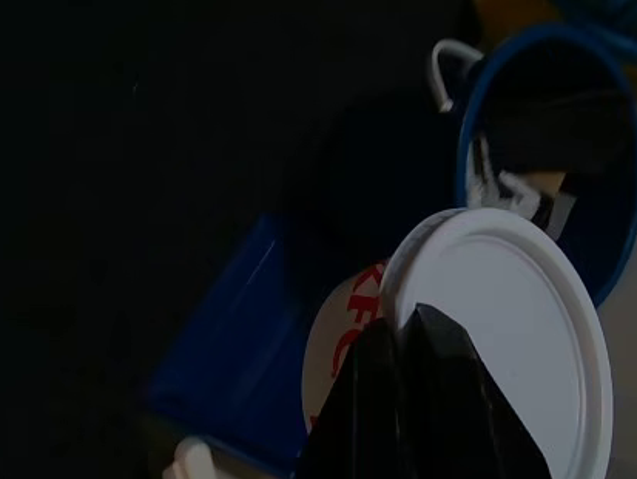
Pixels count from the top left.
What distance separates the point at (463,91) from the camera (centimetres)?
The point at (463,91) sits about 54 centimetres away.

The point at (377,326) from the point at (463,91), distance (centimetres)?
Around 48 centimetres, point to point.

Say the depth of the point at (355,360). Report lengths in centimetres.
The point at (355,360) sits about 9 centimetres away.

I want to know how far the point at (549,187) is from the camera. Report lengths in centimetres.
Depth: 71 centimetres.

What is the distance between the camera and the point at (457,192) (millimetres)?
Approximately 518 millimetres.

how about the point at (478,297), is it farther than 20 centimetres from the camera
No

